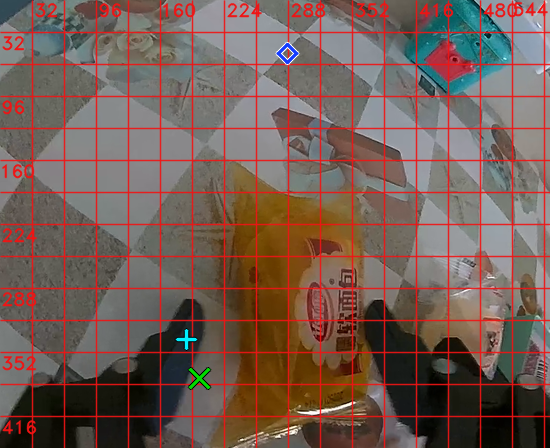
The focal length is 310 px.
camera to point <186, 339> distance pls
Roughly 9.4 cm

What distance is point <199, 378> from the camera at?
Roughly 11.8 cm

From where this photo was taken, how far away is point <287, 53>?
Roughly 18.7 cm

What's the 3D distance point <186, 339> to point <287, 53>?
Roughly 18.2 cm

